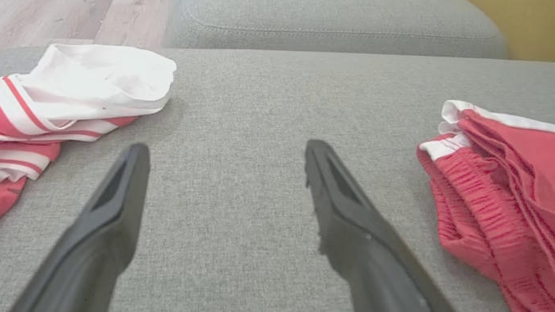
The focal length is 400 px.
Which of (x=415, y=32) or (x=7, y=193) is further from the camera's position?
(x=415, y=32)

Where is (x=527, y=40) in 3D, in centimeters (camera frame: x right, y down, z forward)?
(42.1, -19.7, 70.0)

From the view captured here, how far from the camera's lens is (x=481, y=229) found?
0.222 metres

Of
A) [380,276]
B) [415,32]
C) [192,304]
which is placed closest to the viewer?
[380,276]

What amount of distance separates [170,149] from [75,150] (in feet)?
0.223

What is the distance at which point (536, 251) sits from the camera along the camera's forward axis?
8.36 inches

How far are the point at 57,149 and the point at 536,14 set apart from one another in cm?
75.0

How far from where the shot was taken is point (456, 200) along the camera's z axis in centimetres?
24.7

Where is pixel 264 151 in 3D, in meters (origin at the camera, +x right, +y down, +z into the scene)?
(-0.009, -0.004, 0.292)

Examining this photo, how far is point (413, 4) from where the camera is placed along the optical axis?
664 mm

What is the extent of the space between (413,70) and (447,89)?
4.7cm

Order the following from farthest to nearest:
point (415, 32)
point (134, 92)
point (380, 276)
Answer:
point (415, 32), point (134, 92), point (380, 276)

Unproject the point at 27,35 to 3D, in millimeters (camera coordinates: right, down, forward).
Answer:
(-797, -384, 1136)

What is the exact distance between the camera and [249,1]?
60.5cm

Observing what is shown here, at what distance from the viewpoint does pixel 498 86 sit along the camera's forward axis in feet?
1.379

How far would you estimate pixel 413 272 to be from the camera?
7.1cm

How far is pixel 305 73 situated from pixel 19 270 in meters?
0.297

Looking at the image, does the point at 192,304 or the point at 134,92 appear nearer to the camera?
the point at 192,304

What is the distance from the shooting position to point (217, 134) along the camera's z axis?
0.300 metres

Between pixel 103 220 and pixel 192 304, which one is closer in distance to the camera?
pixel 103 220

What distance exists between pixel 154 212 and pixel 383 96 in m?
0.237

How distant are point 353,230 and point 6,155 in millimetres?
246

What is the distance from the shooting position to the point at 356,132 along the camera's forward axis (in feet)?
1.056
